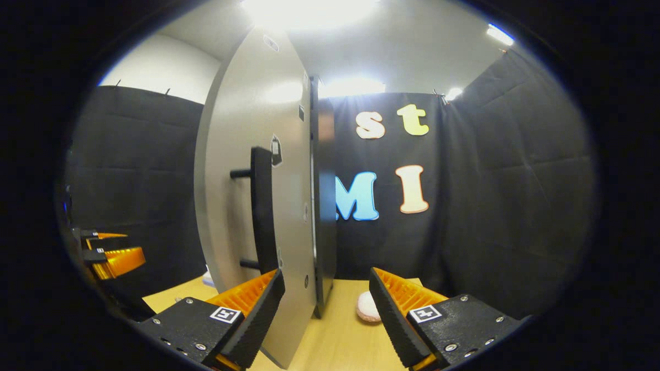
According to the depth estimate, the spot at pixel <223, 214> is 129mm from the camera.
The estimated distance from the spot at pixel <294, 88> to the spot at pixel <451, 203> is 896mm.
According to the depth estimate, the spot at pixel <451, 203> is 756mm from the camera.
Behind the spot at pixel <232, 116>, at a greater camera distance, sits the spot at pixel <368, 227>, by 707mm.
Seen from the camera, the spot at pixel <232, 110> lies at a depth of 139mm.
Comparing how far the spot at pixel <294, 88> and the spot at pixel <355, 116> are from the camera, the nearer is the spot at pixel <294, 88>.
